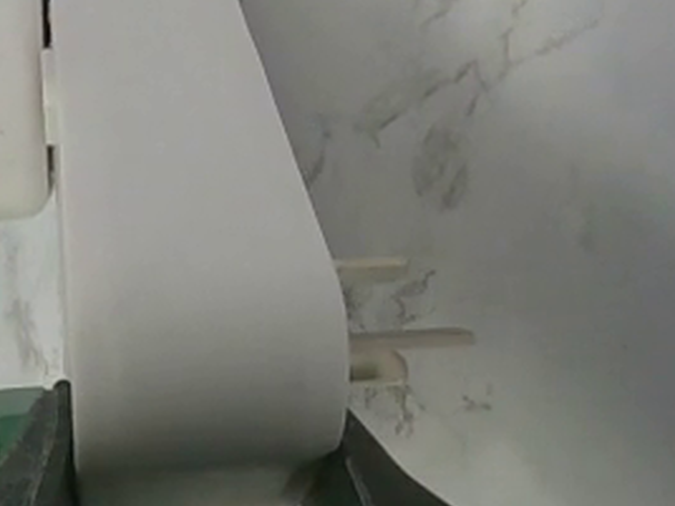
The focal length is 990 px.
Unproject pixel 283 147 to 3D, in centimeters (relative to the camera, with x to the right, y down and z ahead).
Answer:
(-0.7, -1.3, 12.7)

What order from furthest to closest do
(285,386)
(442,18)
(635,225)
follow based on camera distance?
(442,18), (635,225), (285,386)

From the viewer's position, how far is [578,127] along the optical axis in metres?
0.140

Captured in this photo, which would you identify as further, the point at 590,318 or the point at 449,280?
the point at 449,280

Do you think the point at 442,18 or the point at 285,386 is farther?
the point at 442,18

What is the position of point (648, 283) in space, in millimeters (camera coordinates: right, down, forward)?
(40, 4, 133)

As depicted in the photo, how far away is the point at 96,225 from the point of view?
0.112 metres

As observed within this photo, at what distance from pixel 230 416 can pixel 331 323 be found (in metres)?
0.015

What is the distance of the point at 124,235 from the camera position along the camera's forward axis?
111 mm

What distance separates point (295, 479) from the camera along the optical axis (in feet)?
0.390

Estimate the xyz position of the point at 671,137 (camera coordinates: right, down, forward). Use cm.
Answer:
(4.1, -1.4, 12.9)

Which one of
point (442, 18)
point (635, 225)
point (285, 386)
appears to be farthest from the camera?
point (442, 18)

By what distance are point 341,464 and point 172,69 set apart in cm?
6.1

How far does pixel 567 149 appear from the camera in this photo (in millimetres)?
141

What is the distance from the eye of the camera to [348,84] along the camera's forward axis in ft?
0.583

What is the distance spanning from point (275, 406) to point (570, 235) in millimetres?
55

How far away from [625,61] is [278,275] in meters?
0.057

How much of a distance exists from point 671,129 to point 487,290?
0.039 metres

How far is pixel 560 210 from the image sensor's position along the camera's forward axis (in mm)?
143

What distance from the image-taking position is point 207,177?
120mm

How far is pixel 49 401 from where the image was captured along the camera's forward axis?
134 mm

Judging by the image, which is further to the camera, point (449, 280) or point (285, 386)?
point (449, 280)

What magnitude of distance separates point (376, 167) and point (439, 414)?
4.3 centimetres
